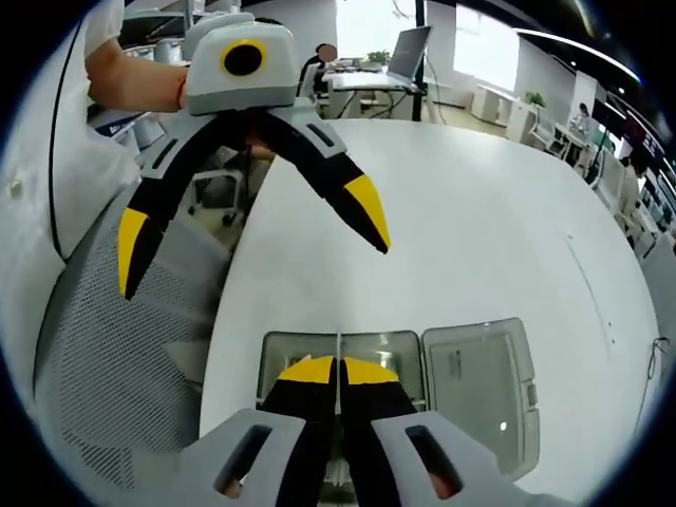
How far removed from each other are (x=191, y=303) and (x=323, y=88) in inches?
123.88

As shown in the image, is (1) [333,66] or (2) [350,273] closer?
(2) [350,273]

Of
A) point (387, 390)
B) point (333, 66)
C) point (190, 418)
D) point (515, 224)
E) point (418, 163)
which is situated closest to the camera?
point (387, 390)

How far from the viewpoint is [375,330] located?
198 millimetres

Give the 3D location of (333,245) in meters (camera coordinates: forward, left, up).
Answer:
(0.265, 0.007, 0.015)

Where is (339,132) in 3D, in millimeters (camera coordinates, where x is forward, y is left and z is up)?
(496, -2, 313)

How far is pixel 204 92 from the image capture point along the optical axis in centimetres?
9.2

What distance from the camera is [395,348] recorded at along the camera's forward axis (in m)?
0.155

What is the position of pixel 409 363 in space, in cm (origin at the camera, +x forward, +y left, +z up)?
(15.3, -5.4, -8.2)

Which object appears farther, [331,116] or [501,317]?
[331,116]

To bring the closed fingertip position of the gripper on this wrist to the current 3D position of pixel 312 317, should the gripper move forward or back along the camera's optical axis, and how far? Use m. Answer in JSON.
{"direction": "forward", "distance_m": 0.084}

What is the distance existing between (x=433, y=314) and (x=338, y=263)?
116 millimetres

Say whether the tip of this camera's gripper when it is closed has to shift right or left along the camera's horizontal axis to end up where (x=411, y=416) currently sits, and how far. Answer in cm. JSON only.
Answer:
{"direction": "right", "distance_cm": 1.9}

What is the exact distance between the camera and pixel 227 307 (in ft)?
0.713

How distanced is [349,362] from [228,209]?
1.023 meters

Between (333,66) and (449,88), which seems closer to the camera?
(449,88)

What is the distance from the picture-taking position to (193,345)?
19.4 cm

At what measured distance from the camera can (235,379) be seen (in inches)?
6.69

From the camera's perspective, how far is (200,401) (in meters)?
0.169

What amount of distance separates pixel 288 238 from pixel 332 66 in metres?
3.116

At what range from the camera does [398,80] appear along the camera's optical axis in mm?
571

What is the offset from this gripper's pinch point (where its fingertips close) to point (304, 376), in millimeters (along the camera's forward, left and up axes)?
(-43, 18, 13)

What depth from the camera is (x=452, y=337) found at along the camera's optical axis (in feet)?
0.514

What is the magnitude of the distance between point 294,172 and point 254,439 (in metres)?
0.395

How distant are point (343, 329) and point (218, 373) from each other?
5.22 inches

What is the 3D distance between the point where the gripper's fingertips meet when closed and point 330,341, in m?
0.032

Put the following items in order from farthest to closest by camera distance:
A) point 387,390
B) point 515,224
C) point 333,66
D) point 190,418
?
point 333,66 > point 515,224 > point 190,418 > point 387,390
